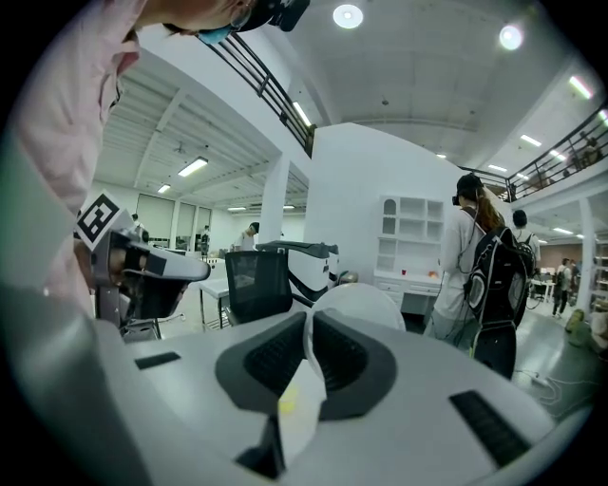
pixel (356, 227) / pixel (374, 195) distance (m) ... 0.61
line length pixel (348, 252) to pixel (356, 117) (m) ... 5.39
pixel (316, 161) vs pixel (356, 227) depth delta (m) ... 0.40
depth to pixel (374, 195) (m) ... 2.15
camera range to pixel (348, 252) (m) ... 2.28
